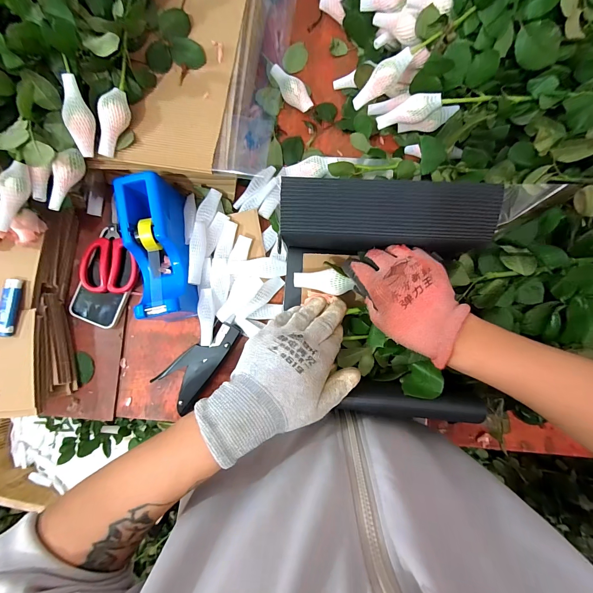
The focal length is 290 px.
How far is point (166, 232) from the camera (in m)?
0.379
